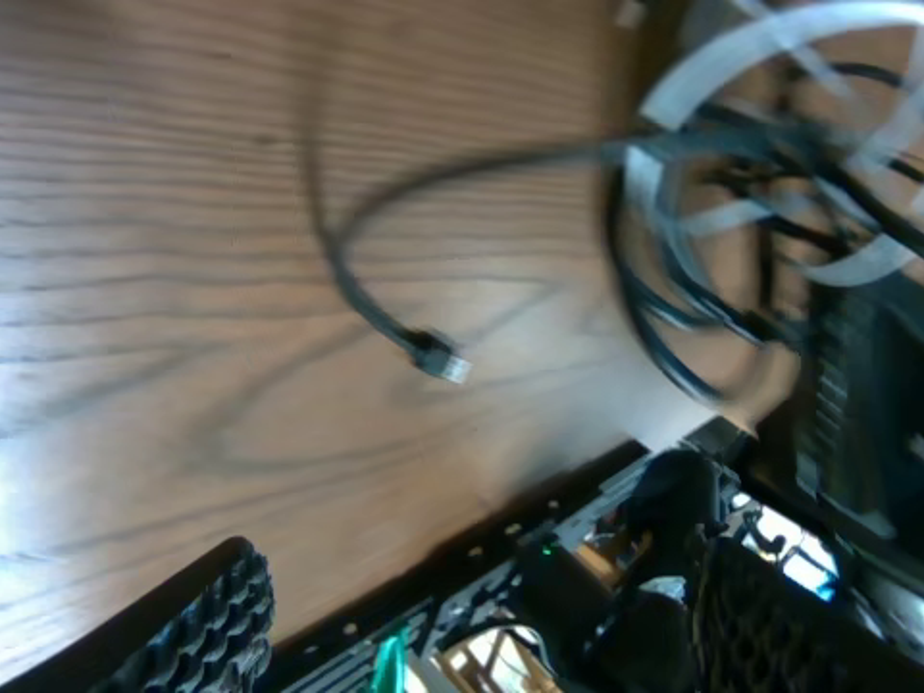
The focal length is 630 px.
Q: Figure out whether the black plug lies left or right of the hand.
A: left
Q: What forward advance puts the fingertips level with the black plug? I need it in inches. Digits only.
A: 7.0
